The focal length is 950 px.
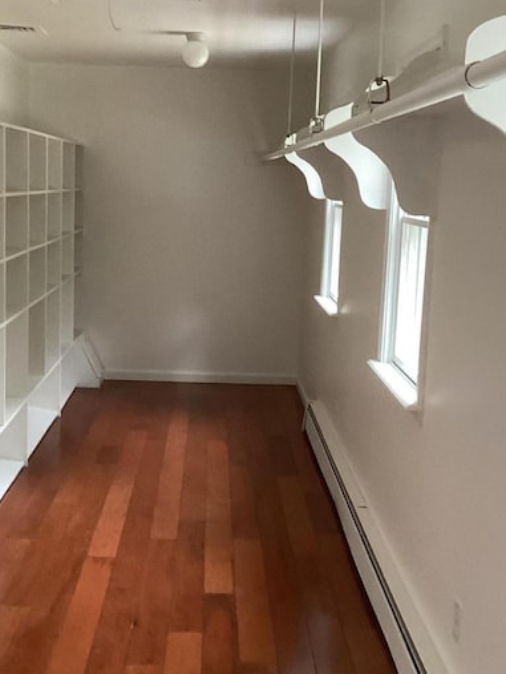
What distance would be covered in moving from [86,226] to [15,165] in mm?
2083

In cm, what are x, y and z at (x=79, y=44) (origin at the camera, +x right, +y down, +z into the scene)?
(-110, -185, 596)

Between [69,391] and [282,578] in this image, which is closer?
[282,578]

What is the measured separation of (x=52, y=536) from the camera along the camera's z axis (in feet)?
14.2

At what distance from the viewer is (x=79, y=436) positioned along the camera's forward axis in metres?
5.93

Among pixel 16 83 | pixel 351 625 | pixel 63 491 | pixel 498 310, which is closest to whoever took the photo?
pixel 498 310

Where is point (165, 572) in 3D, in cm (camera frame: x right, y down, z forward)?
(-37, 99, 398)

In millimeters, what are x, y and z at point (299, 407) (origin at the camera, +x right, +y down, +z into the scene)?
(334, 507, 6842)

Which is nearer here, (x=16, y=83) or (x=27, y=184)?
(x=27, y=184)

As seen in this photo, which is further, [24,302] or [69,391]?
[69,391]

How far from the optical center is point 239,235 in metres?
7.39

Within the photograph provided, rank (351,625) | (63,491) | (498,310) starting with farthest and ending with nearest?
(63,491) > (351,625) > (498,310)

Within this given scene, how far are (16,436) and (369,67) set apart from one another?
108 inches

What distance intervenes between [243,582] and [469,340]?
1.69 metres

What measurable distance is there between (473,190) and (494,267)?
0.31 m

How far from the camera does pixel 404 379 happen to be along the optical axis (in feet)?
12.5

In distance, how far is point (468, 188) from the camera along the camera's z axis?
274cm

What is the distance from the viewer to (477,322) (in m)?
2.64

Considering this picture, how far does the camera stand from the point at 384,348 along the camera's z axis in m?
4.08

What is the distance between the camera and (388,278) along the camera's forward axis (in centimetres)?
399

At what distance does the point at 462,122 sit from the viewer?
2769 mm

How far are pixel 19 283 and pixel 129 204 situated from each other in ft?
7.03

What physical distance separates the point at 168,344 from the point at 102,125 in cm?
177
